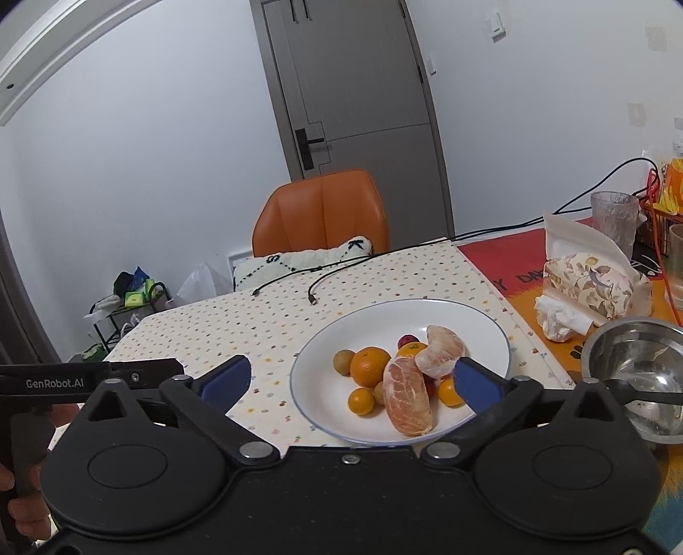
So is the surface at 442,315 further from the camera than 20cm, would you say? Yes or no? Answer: yes
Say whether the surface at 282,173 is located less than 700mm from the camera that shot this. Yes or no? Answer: no
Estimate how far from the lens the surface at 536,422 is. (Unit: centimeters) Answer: 7.5cm
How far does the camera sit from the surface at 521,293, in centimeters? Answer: 39.8cm
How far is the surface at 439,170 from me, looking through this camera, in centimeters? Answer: 173.5cm
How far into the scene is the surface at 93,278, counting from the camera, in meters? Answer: 1.771m
